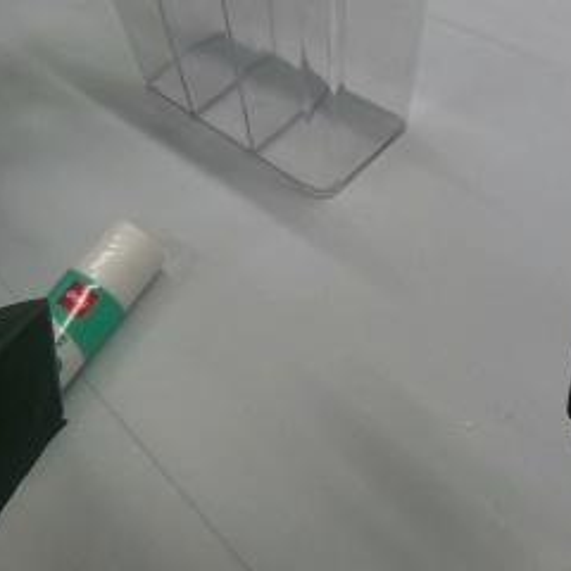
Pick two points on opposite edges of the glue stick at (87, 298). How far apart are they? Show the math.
Physical size ≈ 2.3 cm
Opposite edges: (63, 279), (117, 321)
Apparent size = √((117 - 63)² + (321 - 279)²) = 68 px
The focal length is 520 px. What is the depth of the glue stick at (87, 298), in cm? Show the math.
Depth = focal length · physical size / apparent size = 520 · 2.3 / 68 = 17.6 cm
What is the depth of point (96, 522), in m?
0.16
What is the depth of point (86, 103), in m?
0.27
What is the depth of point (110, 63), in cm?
28.2
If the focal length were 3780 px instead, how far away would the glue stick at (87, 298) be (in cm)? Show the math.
Depth = focal length · physical size / apparent size = 3780 · 2.3 / 68 = 127.9 cm
